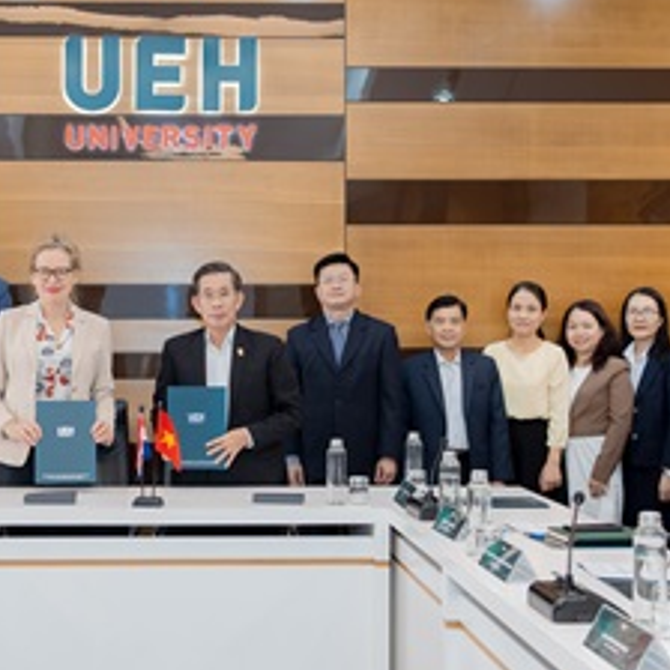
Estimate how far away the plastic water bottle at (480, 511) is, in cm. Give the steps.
Edges: (479, 469), (479, 552)
Real span across the view ≈ 23.4 cm
Span in the image = 552 - 469 = 83 px
Focal length ≈ 1150 px
Distance = focal length * real span / span in the image = 1150 * 23.4 / 83 = 324.2 cm
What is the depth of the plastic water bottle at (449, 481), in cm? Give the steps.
Edges: (449, 449), (449, 509)
Real span across the view ≈ 18.8 cm
Span in the image = 509 - 449 = 60 px
Distance = focal length * real span / span in the image = 1150 * 18.8 / 60 = 360.3 cm
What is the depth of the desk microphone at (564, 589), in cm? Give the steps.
Edges: (585, 495), (531, 605)
Real span across the view ≈ 25.3 cm
Span in the image = sqrt((585 - 531)^2 + (605 - 495)^2) = 123 px
Distance = focal length * real span / span in the image = 1150 * 25.3 / 123 = 236.5 cm
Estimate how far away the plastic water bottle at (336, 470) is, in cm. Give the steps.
Edges: (334, 437), (337, 503)
Real span across the view ≈ 23.3 cm
Span in the image = sqrt((337 - 334)^2 + (503 - 437)^2) = 66 px
Distance = focal length * real span / span in the image = 1150 * 23.3 / 66 = 406.0 cm
